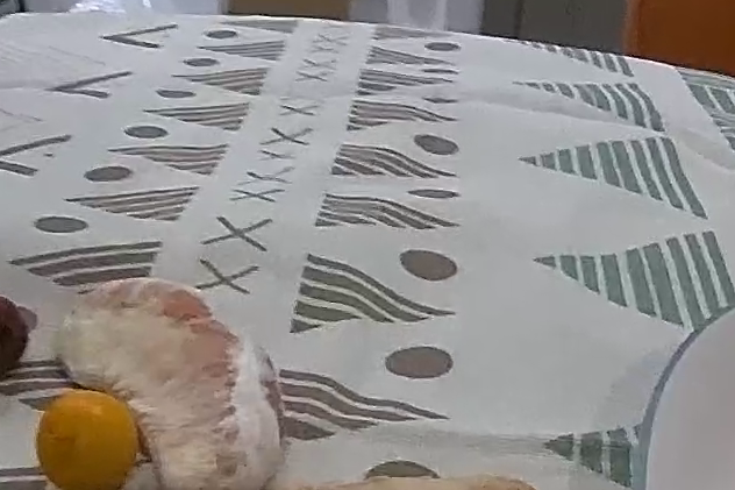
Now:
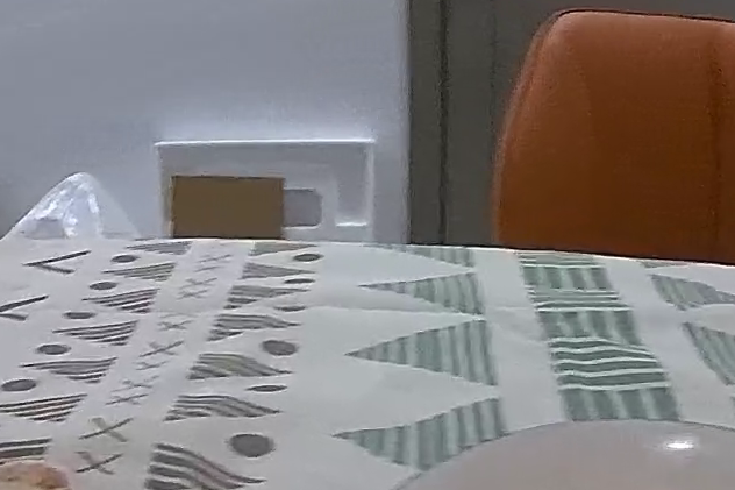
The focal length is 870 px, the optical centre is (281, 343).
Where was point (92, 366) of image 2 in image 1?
[200, 153]
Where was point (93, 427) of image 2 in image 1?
[219, 229]
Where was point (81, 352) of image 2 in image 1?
[184, 136]
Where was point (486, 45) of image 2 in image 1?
out of view
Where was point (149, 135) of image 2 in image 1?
out of view
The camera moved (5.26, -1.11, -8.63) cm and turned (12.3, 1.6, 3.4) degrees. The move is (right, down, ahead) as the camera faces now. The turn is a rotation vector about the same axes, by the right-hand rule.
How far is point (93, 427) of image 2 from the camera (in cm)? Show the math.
Same point in image 1: (219, 229)
Lens distortion: small
With the camera's turn undone = (219, 229) rotated by (-12.3, -1.6, -3.4) degrees = (194, 421)
Disparity in x = 194 - 93 = 101 px
Pixels from centre = 194 - 281 = -87 px
Depth = (focal length · move right - pixels from centre · move ahead) / disparity = (870 · 5.26 - (-87) · (-8.63)) / 101 = (4576.2 - 750.81) / 101 = 3825.39 / 101 = 37.9 cm
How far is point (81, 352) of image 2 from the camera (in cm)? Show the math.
Same point in image 1: (184, 136)
Lens distortion: small
With the camera's turn undone = (184, 136) rotated by (-12.3, -1.6, -3.4) degrees = (156, 333)
Disparity in x = 156 - 81 = 75 px
Pixels from centre = 156 - 281 = -125 px
Depth = (focal length · move right - pixels from centre · move ahead) / disparity = (870 · 5.26 - (-125) · (-8.63)) / 75 = (4576.2 - 1078.75) / 75 = 3497.45 / 75 = 46.6 cm
